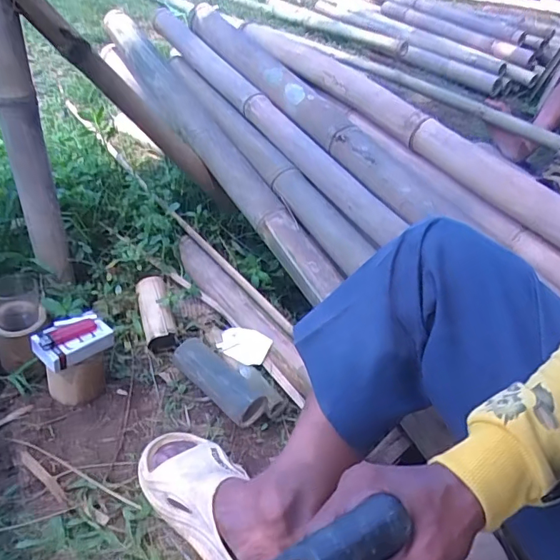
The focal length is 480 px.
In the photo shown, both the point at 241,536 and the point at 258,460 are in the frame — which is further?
the point at 258,460

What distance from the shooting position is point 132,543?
0.590 m

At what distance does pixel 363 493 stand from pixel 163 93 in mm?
887

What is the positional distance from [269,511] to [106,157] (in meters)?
0.924

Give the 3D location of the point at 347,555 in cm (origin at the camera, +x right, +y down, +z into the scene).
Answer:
(3.9, 16.0, 27.9)

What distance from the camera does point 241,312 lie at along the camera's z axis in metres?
0.867

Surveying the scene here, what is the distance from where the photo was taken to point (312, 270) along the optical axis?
0.786m

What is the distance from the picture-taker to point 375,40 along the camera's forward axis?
6.924 ft

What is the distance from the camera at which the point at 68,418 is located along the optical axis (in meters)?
0.732

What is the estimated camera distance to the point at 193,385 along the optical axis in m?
0.796

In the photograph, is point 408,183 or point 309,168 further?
point 309,168

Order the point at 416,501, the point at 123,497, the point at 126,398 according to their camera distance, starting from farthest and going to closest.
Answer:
the point at 126,398 > the point at 123,497 > the point at 416,501

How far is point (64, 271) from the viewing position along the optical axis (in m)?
0.854

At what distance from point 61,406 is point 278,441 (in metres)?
0.341

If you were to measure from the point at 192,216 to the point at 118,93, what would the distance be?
27.8cm

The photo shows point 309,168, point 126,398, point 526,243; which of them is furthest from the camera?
point 309,168

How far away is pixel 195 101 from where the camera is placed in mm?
984

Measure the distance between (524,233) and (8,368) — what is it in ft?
2.638

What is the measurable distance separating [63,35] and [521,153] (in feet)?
4.722

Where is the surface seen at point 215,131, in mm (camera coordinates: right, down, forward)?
(-124, -285, 933)

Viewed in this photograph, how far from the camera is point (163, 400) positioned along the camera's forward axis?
763 millimetres

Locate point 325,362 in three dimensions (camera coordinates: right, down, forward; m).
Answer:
(0.052, 0.095, 0.555)
